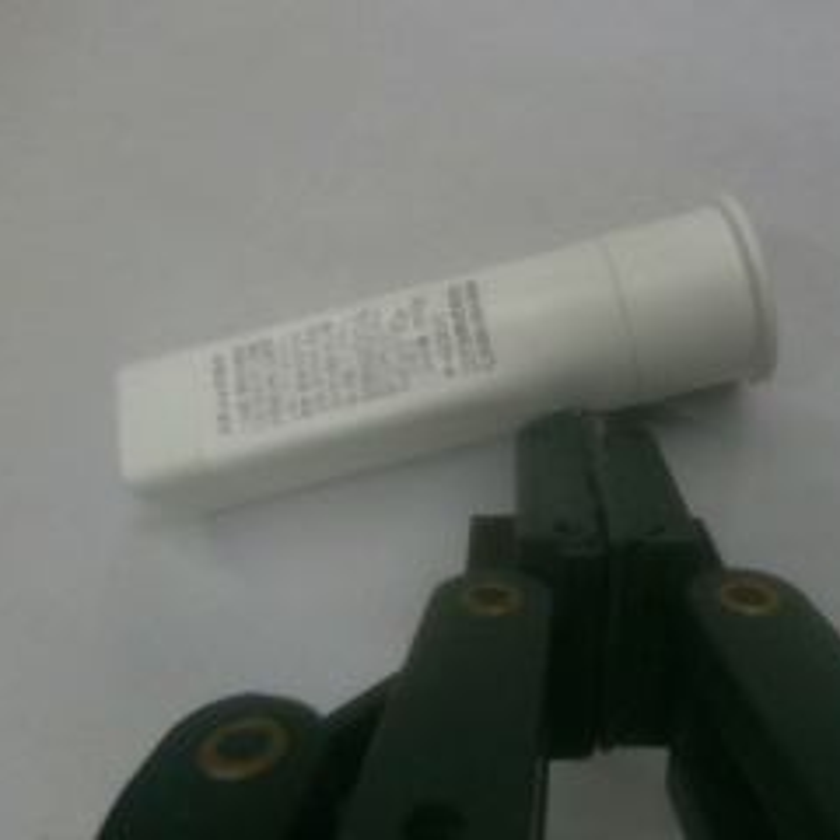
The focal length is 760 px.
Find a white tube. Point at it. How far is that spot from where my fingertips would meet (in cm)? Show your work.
Where the fingertips would meet: at (570, 464), depth ≈ 11.2 cm
White tube: at (617, 323), depth ≈ 10.0 cm
Ahead = object depth - fingertip depth = 10.0 - 11.2 = -1.2 cm
Right of the fingertips ≈ 0.5 cm
Down from the fingertips ≈ -1.9 cm
Distance = √(ahead² + right² + down²) = √((-1.2)² + 0.5² + (-1.9)²) = 2.3 cm
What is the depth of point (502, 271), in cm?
10.4
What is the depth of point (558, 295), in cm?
10.0
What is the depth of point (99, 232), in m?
0.14
